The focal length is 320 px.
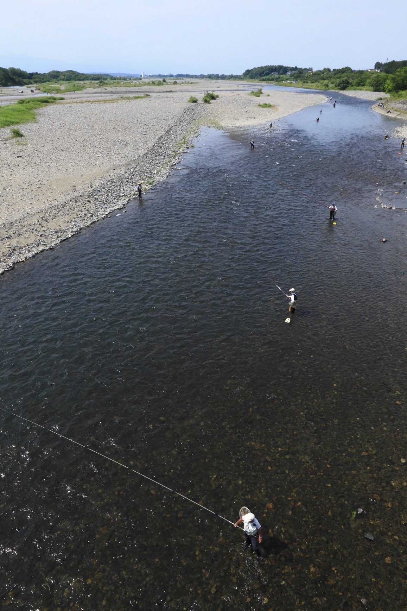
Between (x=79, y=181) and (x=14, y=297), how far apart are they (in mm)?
28345

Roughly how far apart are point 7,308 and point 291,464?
78.0ft

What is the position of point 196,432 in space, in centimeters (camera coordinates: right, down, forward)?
(-36, 687, 1719)

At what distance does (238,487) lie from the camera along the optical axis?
14719mm

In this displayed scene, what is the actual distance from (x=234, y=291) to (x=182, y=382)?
426 inches

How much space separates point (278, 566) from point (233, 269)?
23.2 m

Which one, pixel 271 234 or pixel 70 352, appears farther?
pixel 271 234

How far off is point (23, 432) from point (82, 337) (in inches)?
297

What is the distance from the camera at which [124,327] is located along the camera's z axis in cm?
2412

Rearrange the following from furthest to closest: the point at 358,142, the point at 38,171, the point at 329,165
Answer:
the point at 358,142
the point at 329,165
the point at 38,171

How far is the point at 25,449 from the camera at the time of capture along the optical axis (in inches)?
649

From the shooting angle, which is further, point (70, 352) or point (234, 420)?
point (70, 352)

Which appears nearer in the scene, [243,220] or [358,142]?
[243,220]

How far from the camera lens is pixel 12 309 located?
83.8ft

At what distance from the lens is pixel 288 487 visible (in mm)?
14711

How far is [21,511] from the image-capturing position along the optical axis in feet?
46.2

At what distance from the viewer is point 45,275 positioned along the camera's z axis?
29734 millimetres

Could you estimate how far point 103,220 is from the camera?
40.9 metres

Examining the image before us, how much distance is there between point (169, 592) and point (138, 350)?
1327 cm

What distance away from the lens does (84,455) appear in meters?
16.2

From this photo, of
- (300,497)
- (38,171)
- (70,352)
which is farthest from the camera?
(38,171)

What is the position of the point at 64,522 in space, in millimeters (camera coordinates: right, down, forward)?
(-6018, 9369, 13742)

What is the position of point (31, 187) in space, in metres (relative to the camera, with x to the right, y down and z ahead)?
(-24.13, -16.61, 44.62)
